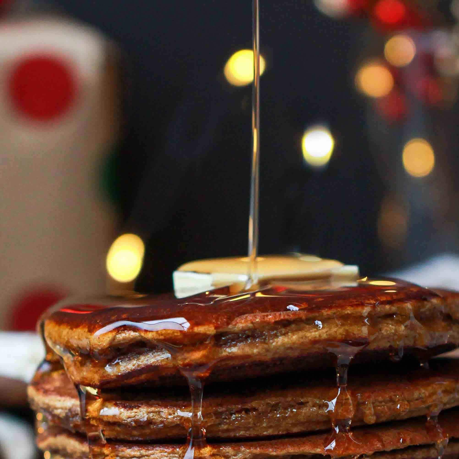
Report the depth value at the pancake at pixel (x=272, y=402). 39.2 centimeters
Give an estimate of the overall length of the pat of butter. 4.4 centimeters
